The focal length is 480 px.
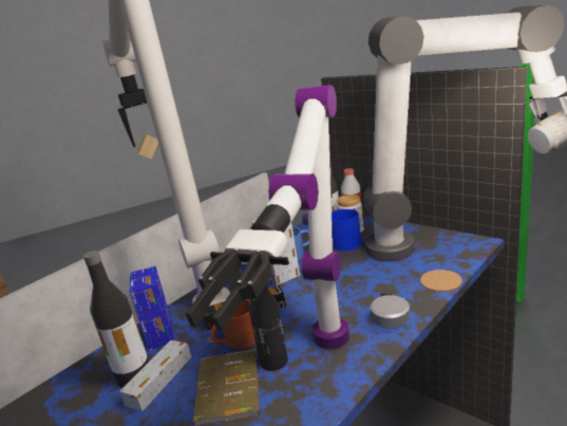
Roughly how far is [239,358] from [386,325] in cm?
32.7

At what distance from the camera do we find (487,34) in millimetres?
1143

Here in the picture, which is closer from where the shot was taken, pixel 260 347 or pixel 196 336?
pixel 260 347

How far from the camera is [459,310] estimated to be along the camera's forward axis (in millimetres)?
1602

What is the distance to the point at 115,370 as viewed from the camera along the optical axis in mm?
969

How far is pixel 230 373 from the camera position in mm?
961

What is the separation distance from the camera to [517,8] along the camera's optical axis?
1200mm

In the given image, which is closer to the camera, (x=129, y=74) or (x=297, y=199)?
(x=297, y=199)

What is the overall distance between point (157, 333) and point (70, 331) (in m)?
0.445

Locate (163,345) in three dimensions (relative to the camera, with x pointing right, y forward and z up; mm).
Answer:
(-282, 1098, -309)

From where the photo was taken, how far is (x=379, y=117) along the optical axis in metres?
1.200

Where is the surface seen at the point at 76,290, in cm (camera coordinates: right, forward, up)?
(-60.3, 136.6, -22.5)

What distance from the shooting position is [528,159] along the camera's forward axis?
204.0 centimetres

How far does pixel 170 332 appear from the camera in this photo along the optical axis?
3.584 feet

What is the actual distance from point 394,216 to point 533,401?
3.467 feet

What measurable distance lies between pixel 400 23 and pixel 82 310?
1155 millimetres

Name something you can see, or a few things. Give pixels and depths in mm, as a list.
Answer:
- jar (560, 130): 1218 mm
- bottle (114, 323): 925 mm
- mug (345, 229): 1372 mm

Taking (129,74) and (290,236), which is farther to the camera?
(129,74)
